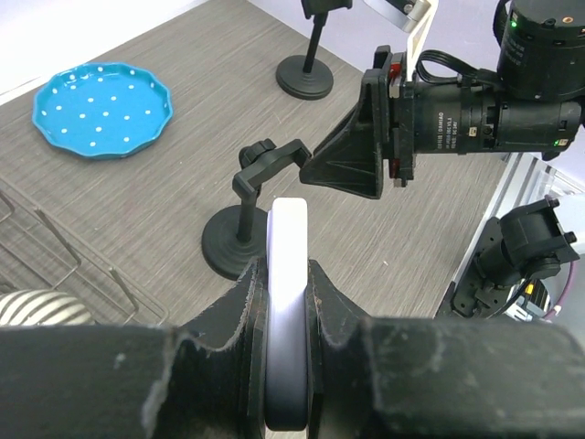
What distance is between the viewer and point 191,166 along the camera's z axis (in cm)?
54.8

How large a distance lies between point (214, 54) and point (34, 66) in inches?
11.75

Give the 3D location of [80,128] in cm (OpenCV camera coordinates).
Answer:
(-31.8, -13.9, 53.3)

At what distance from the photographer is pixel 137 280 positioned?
17.73 inches

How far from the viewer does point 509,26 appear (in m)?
0.20

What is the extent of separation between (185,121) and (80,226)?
233 mm

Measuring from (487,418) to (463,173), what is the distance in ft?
2.29

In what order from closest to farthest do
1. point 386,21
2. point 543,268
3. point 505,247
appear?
point 543,268 < point 505,247 < point 386,21

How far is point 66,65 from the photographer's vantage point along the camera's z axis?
60.8 centimetres

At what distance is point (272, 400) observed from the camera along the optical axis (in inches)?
3.67

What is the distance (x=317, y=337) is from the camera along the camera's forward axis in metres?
0.08

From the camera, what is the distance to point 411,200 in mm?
598

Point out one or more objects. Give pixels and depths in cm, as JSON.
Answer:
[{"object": "phone", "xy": [286, 238], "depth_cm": 11.4}]

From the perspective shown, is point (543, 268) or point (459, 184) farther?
point (459, 184)

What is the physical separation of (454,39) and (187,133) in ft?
1.65

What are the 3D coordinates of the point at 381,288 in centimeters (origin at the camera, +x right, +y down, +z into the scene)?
(12.5, 9.5, 50.9)

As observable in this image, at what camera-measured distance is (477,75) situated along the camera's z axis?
254 millimetres

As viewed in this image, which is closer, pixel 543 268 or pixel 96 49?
pixel 543 268
